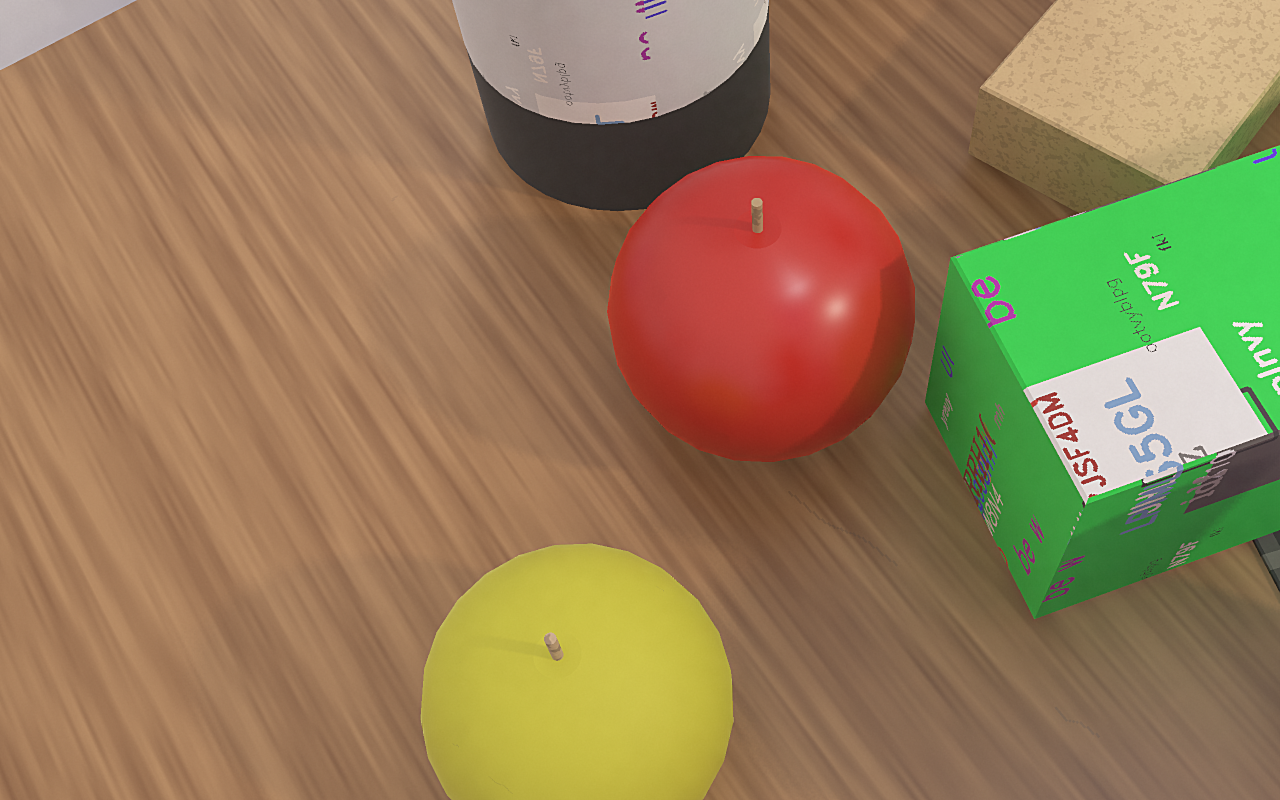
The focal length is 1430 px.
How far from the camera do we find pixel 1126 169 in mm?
377

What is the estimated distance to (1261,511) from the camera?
335mm

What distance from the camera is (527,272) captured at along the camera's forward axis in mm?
413

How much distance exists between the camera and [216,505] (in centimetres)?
38.7

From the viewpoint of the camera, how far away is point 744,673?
351 millimetres

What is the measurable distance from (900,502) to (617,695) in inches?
4.46

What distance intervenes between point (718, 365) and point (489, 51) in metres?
0.116

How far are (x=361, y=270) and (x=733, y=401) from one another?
14.2 centimetres

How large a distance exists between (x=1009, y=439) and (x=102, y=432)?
0.247 meters

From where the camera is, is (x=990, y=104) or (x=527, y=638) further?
(x=990, y=104)

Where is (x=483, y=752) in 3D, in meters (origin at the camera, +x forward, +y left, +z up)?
(0.290, 0.032, -0.072)

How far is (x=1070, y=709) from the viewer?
0.340 meters

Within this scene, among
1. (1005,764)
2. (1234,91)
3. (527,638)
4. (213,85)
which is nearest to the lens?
(527,638)

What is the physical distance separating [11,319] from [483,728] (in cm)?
22.2

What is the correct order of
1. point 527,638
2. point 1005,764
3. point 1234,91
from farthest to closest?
point 1234,91
point 1005,764
point 527,638

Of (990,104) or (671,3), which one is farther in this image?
(990,104)

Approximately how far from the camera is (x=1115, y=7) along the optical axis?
39.9 centimetres

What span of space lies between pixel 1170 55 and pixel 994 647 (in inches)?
6.71

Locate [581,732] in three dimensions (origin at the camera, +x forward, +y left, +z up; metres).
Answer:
(0.285, 0.012, -0.067)

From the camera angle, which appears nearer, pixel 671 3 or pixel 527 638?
pixel 527 638

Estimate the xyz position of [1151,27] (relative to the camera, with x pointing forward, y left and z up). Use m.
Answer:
(0.395, -0.142, 0.103)

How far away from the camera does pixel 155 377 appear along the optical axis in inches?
16.06

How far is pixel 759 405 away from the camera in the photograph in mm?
329
